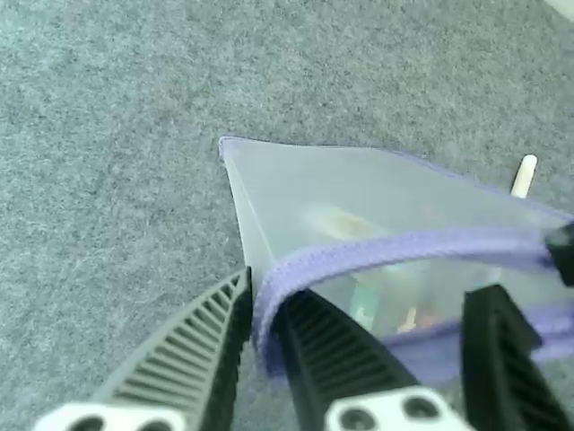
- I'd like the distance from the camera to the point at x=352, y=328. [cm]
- approximately 10.3 centimeters
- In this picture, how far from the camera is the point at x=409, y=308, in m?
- approximately 0.296 meters
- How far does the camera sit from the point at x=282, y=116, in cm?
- approximately 30.7 centimeters
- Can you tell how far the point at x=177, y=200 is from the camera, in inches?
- approximately 10.9 inches
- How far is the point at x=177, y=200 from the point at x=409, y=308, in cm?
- approximately 18.3 centimeters
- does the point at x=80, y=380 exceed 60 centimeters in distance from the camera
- no
